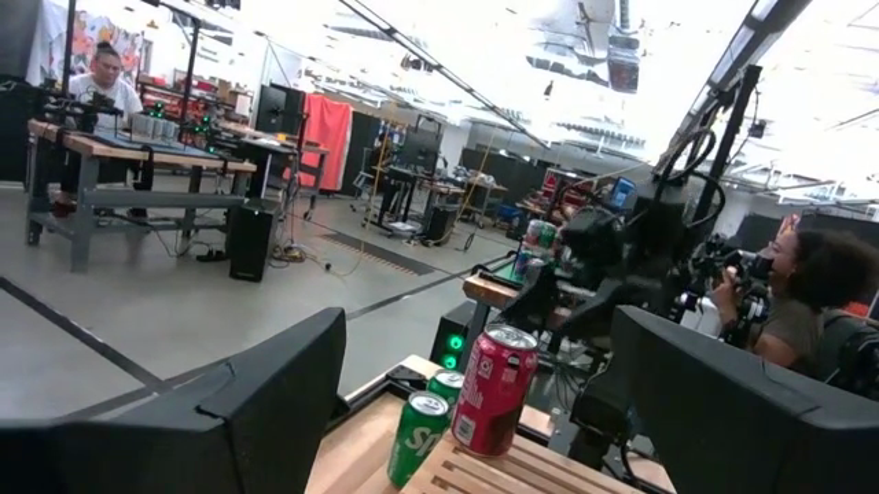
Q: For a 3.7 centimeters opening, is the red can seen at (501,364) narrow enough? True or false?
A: false
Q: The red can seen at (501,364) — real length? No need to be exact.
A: 13 centimeters
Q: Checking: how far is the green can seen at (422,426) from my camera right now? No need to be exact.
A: 58 centimeters
